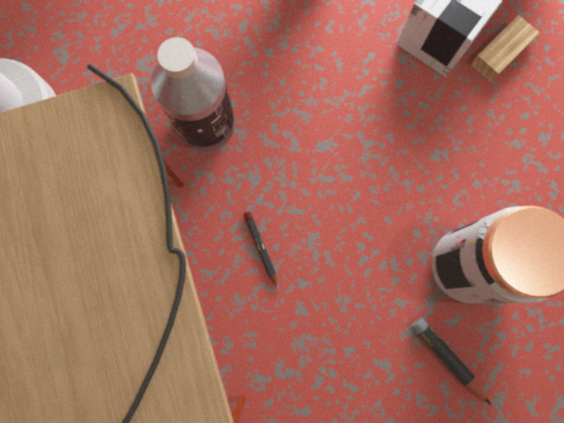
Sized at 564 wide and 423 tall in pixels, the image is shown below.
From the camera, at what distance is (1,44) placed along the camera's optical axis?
0.558 m

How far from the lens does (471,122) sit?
0.537 meters

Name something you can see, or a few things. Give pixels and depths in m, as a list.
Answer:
- jar (503, 257): 0.366 m
- marker (448, 357): 0.475 m
- pencil (261, 247): 0.504 m
- block (504, 48): 0.531 m

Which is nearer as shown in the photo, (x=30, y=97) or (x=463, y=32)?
(x=463, y=32)

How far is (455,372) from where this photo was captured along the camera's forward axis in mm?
475

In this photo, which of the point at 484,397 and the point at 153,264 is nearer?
the point at 153,264

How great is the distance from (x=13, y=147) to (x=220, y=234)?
231mm

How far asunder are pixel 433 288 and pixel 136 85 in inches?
13.88

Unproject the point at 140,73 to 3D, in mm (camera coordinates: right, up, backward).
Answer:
(-162, 158, -550)

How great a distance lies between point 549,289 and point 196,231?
1.093ft

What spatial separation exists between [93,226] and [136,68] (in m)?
0.294

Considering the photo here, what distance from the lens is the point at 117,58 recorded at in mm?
554

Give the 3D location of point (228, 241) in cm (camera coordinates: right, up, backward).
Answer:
(-5.7, -3.2, -51.3)

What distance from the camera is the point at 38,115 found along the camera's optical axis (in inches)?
13.11

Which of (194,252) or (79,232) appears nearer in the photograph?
(79,232)

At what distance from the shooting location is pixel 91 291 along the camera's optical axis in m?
0.310

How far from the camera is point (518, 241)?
0.368 meters

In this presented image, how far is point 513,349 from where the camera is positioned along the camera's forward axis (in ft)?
1.609
